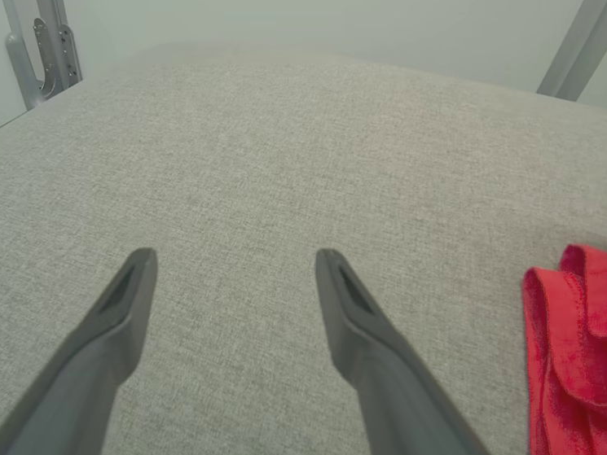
Operator: quick check: the point at column 345, row 364 or the point at column 147, row 193 closer to cam?
(A) the point at column 345, row 364
(B) the point at column 147, row 193
Robot: (A) the point at column 345, row 364
Operator: Is the point at column 485, row 144 more than 22 inches from where the picture was taken?
(A) No
(B) Yes
Robot: (A) No
Operator: The point at column 428, row 404 — depth (inches)? No need to be exact.
Robot: 3 inches
Operator: Is it the point at column 125, row 202 or the point at column 177, row 374 that's closer to the camera?
(A) the point at column 177, row 374
(B) the point at column 125, row 202
Robot: (A) the point at column 177, row 374
Operator: The point at column 472, row 139 is how far from the point at column 125, row 202?
(A) 7 inches
(B) 10 inches
Robot: (B) 10 inches
Operator: How far does the point at column 472, row 139 lie from the point of view of this shot?
(A) 12 inches
(B) 7 inches
Robot: (A) 12 inches
Operator: Give an estimate of the distance between the point at column 147, row 193 and the point at column 177, row 374.
(A) 7 inches
(B) 3 inches
(C) 4 inches
Robot: (C) 4 inches
Operator: Please compute the straight-line distance between the point at column 485, row 144 and the point at column 345, row 364.
(A) 16 inches
(B) 25 inches
(C) 11 inches
(D) 7 inches
Robot: (C) 11 inches
